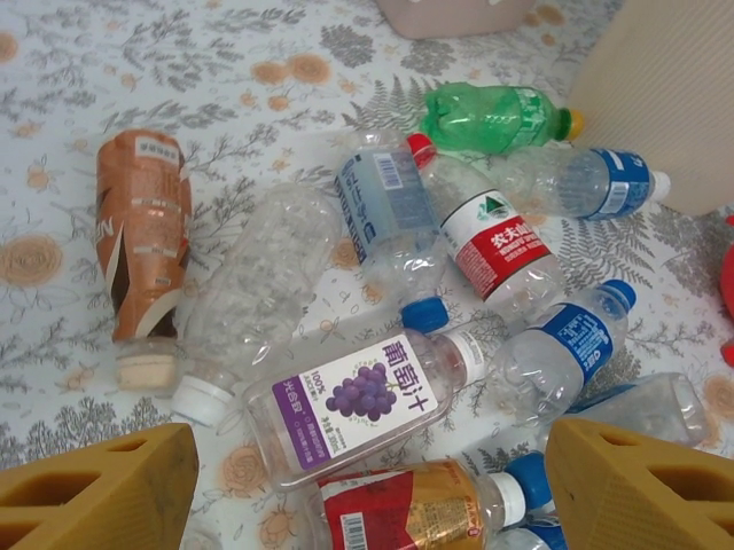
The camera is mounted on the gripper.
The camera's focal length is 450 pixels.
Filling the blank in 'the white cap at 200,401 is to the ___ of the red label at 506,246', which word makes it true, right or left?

Left

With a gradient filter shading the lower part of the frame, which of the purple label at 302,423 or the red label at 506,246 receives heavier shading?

The purple label

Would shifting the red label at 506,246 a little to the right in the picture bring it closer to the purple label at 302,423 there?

No

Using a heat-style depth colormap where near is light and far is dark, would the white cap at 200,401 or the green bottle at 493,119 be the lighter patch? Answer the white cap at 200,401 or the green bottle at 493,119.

The white cap

